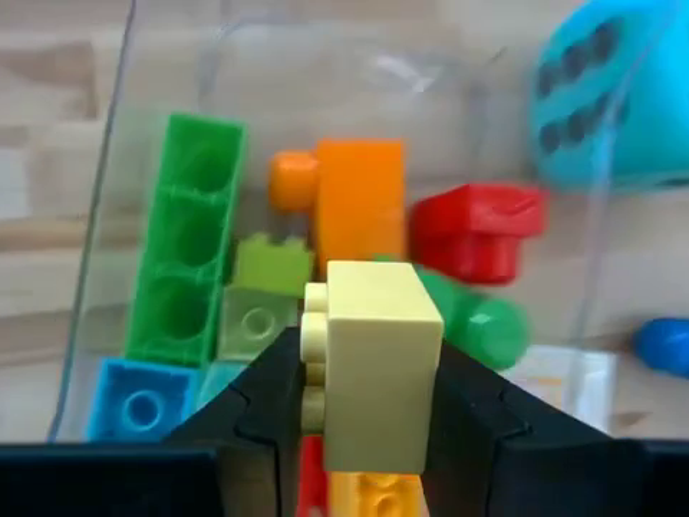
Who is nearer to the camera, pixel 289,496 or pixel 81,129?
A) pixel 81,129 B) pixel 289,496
B) pixel 289,496
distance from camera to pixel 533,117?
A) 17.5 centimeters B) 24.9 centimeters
B) 24.9 centimeters
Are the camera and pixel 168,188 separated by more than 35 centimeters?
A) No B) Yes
A) No
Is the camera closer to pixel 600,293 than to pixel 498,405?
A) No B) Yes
A) No
